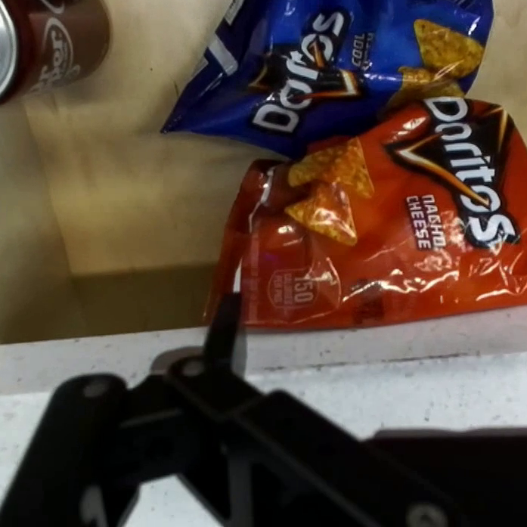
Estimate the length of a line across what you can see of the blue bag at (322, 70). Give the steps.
True span ~ 13.4 cm
Endpoints: (196, 70), (477, 70)
Apparent span = 477 - 196 = 281 px
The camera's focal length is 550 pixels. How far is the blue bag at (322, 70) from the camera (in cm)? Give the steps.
Distance = focal length * true span / apparent span = 550 * 13.4 / 281 = 26.2 cm
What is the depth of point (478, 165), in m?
0.23
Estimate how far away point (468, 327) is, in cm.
20.9
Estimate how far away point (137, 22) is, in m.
0.29
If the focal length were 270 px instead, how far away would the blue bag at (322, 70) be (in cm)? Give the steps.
Distance = focal length * true span / apparent span = 270 * 13.4 / 281 = 12.9 cm
